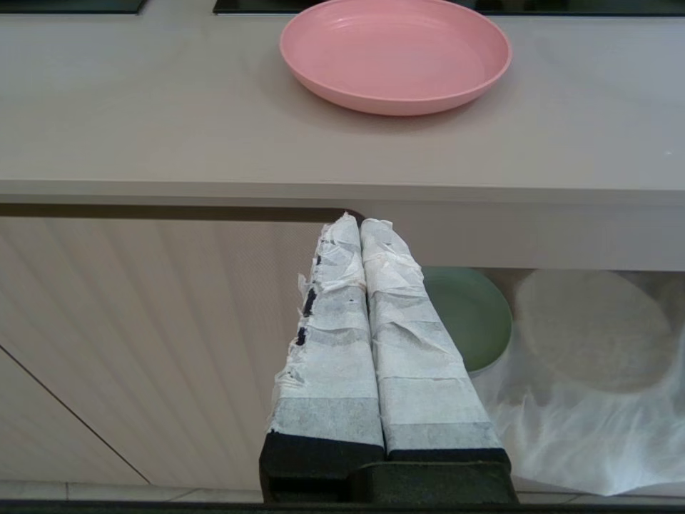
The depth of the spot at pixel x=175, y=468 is 0.801 m.
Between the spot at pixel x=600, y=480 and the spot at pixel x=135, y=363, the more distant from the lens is the spot at pixel x=600, y=480.
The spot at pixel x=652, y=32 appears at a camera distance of 0.463 m.
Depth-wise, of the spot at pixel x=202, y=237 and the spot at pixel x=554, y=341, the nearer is the spot at pixel x=202, y=237.
